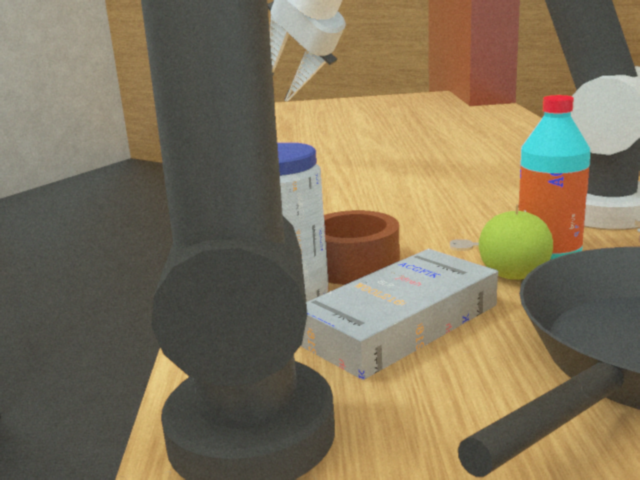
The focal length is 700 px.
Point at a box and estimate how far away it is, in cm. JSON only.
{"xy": [397, 311], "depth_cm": 59.5}
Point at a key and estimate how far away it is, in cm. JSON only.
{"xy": [462, 245], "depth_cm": 81.1}
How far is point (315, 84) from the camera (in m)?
3.51
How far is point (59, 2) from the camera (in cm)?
395.9
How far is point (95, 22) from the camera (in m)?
4.17
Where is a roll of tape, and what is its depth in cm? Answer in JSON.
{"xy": [360, 251], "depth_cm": 72.4}
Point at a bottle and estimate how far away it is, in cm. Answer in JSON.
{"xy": [556, 175], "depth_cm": 71.4}
